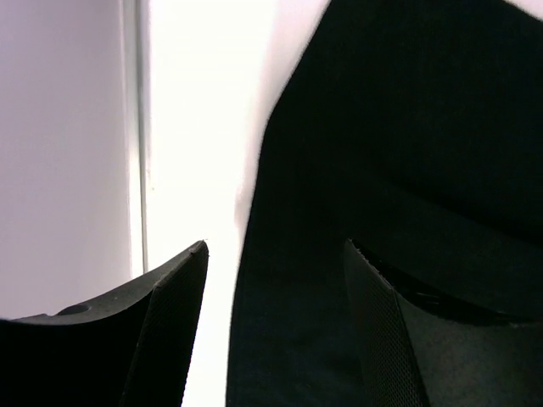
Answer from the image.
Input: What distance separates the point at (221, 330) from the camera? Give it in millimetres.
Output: 204
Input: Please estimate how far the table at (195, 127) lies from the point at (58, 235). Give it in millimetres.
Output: 111
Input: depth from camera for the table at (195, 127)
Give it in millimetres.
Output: 180
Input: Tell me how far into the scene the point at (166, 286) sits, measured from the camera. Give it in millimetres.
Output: 97
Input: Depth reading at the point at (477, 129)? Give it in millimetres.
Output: 133
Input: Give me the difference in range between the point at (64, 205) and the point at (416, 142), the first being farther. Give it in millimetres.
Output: 62
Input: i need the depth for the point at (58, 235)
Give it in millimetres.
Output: 202
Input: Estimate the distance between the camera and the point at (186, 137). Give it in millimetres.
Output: 183
